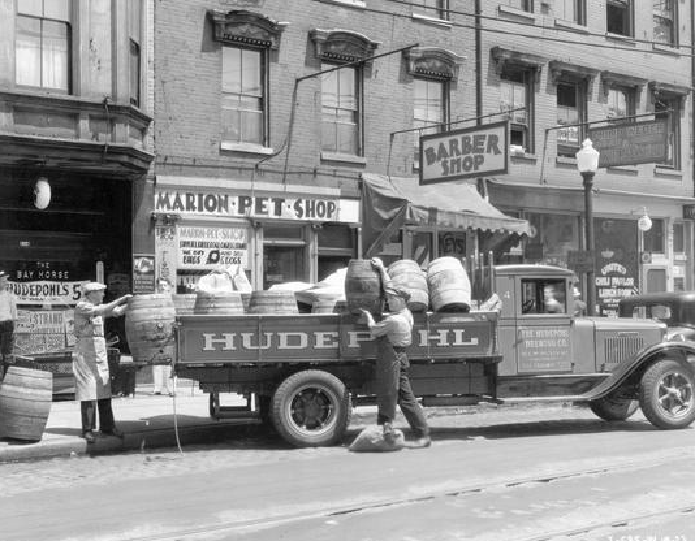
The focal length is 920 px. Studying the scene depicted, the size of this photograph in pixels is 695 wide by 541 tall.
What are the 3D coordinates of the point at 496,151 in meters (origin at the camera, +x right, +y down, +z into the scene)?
(2.64, -2.11, 16.25)

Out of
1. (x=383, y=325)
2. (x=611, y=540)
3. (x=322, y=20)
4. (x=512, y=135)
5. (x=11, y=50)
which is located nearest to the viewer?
(x=611, y=540)

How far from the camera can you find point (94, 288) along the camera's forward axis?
32.8 ft

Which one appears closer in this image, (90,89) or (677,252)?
(90,89)

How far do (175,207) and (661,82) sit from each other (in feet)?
47.5

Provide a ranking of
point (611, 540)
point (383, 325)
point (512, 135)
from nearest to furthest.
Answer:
point (611, 540) → point (383, 325) → point (512, 135)

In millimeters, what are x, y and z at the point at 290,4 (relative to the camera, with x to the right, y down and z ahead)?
(-1093, -5138, 17679)

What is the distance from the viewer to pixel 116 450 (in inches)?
399

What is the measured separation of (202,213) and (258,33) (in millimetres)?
3610

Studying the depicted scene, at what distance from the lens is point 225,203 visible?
55.2 feet

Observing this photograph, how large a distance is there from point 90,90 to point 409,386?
7.62 metres

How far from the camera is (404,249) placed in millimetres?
19467

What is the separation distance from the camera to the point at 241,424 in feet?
37.1

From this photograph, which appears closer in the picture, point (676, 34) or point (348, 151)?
point (348, 151)

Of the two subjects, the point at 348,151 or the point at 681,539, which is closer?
the point at 681,539

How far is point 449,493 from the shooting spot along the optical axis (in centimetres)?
760

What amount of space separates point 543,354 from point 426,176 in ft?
24.6

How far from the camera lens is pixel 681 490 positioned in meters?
7.65

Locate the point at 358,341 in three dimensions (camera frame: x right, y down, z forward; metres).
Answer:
(0.12, 0.79, 10.27)

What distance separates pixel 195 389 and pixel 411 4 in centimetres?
879

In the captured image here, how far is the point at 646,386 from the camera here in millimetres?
11021

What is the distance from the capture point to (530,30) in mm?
21494

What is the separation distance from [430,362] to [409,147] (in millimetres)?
9608
